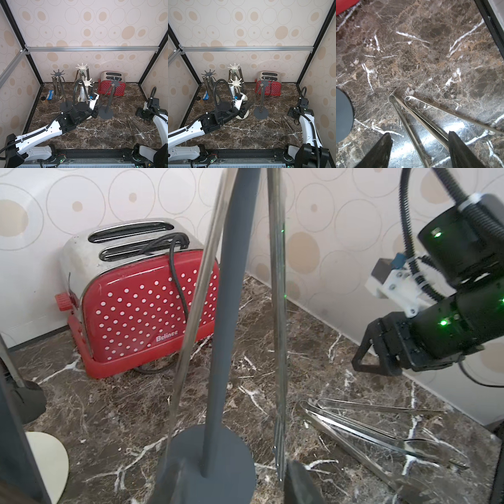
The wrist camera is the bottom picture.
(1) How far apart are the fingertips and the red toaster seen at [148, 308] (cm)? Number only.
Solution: 40.9
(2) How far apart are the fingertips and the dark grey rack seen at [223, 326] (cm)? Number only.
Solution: 14.8
